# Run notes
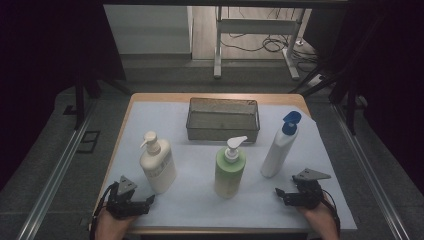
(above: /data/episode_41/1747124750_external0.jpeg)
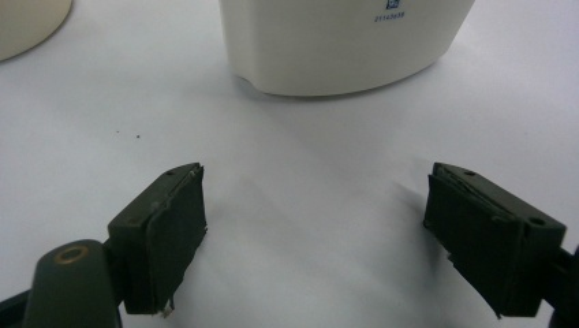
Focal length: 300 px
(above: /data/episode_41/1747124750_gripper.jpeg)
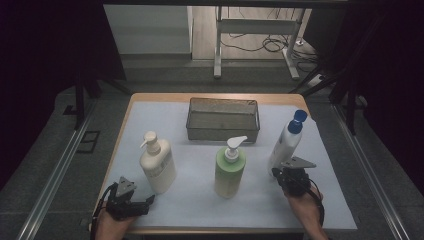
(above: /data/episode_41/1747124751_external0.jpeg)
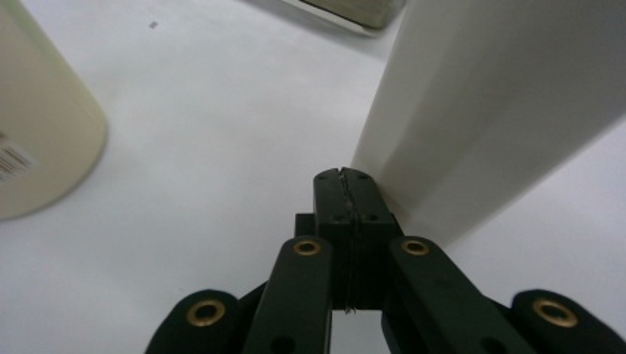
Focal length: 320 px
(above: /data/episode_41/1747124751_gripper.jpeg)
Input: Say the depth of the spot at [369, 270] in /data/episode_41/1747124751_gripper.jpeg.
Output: About 0.081 m.
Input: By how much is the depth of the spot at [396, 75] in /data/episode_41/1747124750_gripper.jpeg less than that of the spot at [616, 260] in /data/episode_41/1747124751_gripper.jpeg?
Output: 0.025 m.
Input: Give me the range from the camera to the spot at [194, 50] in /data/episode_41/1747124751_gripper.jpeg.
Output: About 0.198 m.
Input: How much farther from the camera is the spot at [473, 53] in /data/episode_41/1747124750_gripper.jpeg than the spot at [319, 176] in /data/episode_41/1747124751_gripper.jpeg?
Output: 0.020 m.
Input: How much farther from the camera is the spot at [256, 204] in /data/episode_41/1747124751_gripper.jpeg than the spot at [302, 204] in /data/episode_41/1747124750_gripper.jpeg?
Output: 0.044 m.
